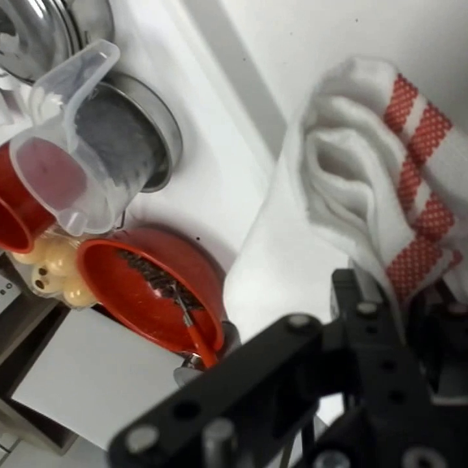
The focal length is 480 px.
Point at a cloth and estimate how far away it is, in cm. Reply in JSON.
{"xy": [385, 176], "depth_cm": 14.5}
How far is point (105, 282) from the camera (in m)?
0.502
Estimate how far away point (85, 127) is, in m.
0.307
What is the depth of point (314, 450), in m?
0.086
